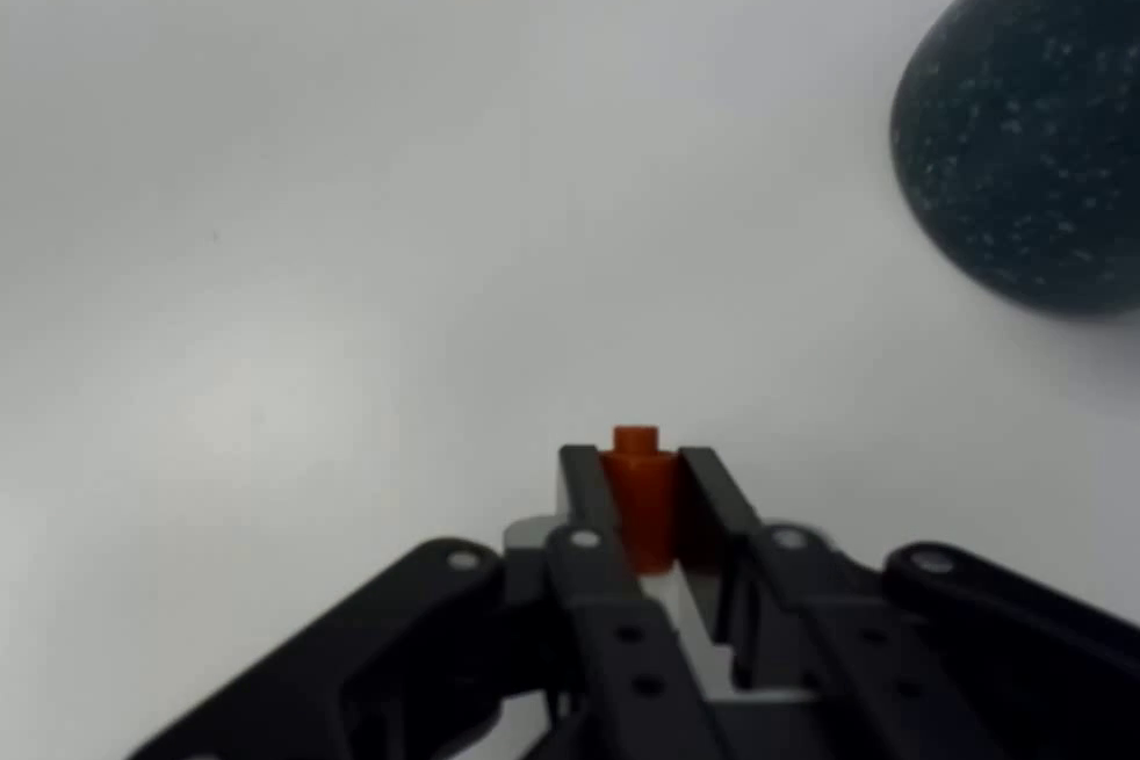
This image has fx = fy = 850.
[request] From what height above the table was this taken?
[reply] It's 0.201 meters up.
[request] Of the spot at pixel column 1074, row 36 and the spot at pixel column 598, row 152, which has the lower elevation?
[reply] The spot at pixel column 598, row 152 is lower.
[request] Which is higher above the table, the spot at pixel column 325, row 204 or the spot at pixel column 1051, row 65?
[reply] It's the spot at pixel column 1051, row 65.
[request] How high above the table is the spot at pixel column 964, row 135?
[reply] It's 0.031 meters up.
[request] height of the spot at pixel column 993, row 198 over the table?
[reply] It's 0.029 meters up.
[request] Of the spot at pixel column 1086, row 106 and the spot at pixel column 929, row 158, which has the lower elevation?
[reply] It's the spot at pixel column 929, row 158.
